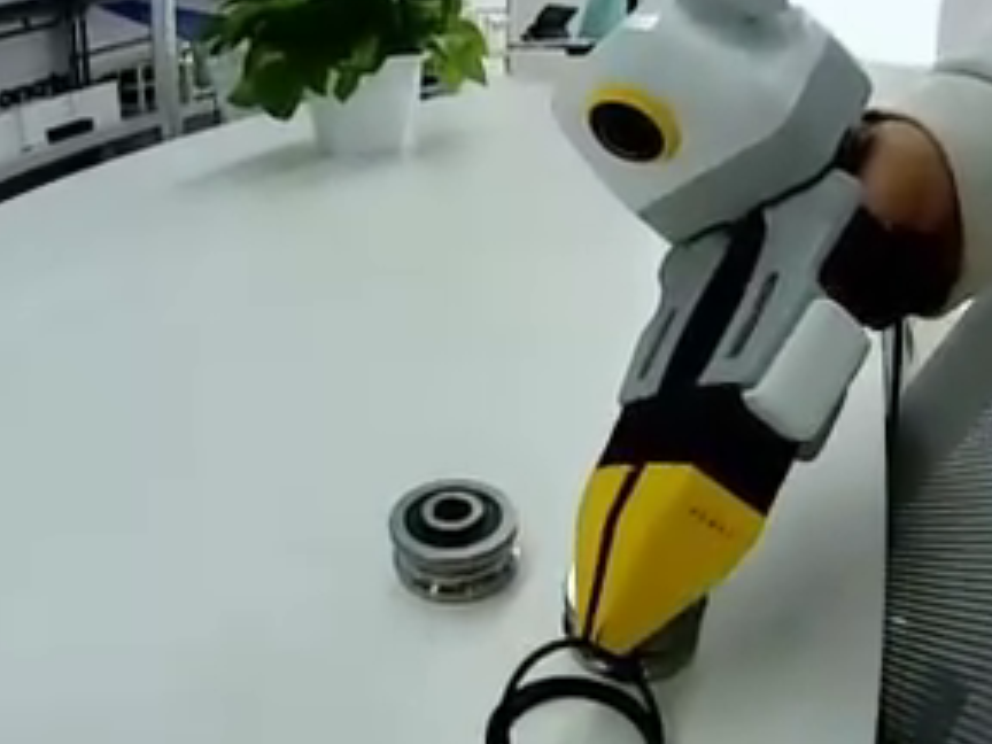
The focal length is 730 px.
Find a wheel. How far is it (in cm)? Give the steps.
Pixel: (452, 535)
Edges: (390, 540), (518, 540)
Size in pixels = 518 - 390 = 128 px
True size: about 4.0 cm
Distance = focal length * true size / size in pixels = 730 * 4.0 / 128 = 22.8 cm
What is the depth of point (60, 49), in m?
1.919
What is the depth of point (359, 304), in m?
0.421
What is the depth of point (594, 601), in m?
0.181
